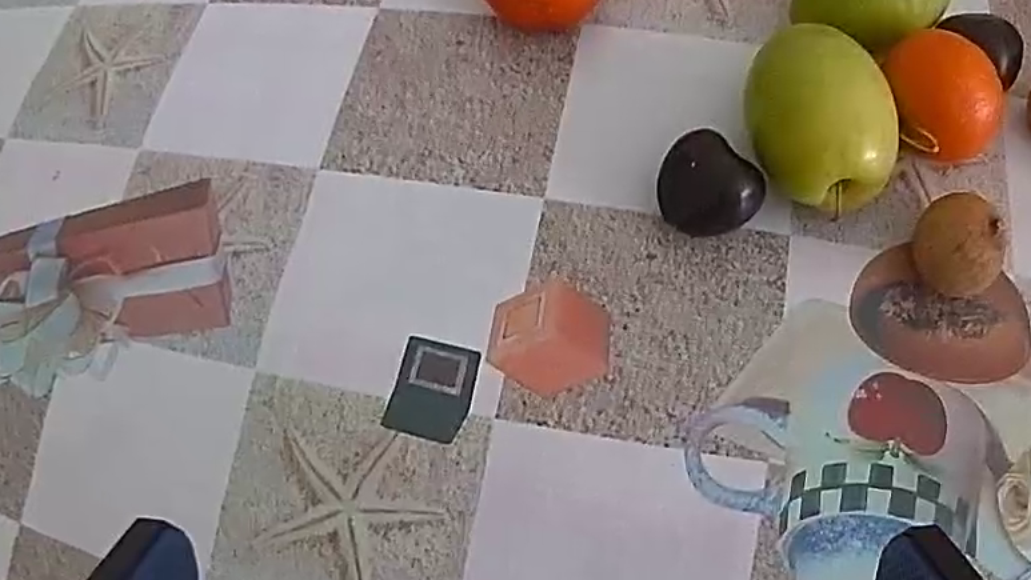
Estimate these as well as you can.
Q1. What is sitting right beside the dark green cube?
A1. An orange-pink cube is right next to the dark green cube.

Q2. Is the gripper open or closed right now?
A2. Open, fingers wide apart

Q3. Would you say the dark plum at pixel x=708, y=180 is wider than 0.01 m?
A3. yes

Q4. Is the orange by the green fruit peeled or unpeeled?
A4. Unpeeled

